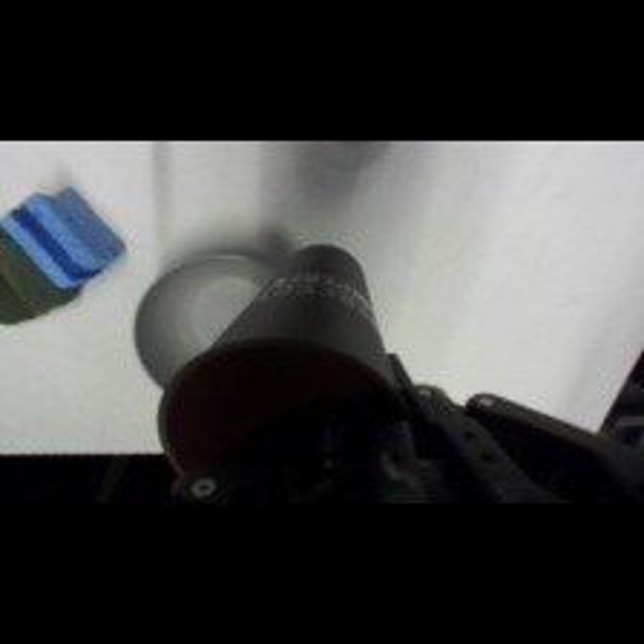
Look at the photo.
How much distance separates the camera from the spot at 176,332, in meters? That's 0.374 m.
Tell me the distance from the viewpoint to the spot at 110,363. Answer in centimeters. I'd estimate 40.5 cm.
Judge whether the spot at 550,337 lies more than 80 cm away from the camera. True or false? False.
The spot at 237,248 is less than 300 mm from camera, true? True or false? False.
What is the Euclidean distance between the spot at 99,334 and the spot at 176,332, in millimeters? I get 94 mm.
